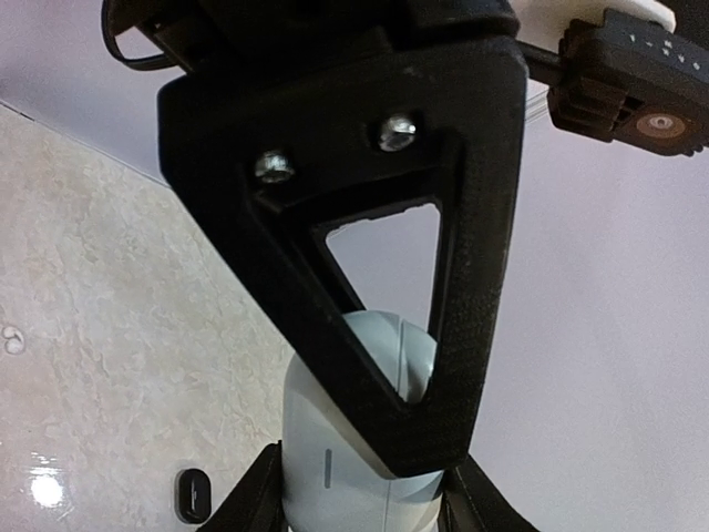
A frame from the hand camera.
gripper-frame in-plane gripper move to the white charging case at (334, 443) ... left by 0.2 in and up by 0.8 in
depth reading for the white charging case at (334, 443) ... 2.9 in
